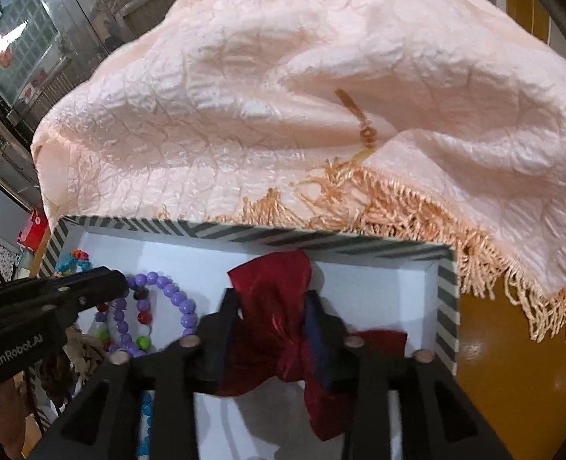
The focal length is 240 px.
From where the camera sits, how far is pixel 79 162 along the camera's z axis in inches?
7.95

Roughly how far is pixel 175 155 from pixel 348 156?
15.2 cm

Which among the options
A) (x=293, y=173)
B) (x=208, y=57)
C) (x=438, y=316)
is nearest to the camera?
(x=438, y=316)

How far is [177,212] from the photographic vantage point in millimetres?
183

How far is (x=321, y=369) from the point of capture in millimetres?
69

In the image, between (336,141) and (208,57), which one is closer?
(208,57)

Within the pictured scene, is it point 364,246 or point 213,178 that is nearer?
point 364,246

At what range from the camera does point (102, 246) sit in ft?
0.589

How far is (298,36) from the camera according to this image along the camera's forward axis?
0.128 meters

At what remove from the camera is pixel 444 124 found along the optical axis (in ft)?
0.361

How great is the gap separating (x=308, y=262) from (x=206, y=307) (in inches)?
2.80

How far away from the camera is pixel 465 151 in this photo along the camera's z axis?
10.6cm

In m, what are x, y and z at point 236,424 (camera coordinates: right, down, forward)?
(-0.025, 0.113, 0.102)

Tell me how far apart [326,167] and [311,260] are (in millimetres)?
75

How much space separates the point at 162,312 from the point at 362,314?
0.128 m

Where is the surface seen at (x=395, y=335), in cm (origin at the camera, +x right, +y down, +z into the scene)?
(6.0, 5.5, 10.6)

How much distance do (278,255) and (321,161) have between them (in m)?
0.088

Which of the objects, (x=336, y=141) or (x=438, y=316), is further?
(x=336, y=141)

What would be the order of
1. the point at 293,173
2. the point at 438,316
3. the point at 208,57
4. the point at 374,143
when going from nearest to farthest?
1. the point at 438,316
2. the point at 208,57
3. the point at 374,143
4. the point at 293,173

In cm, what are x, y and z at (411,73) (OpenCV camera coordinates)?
(7.0, -8.3, 9.3)

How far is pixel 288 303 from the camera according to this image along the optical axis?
115 mm

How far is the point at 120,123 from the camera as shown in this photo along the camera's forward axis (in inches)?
6.02

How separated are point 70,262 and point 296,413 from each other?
24.6 cm
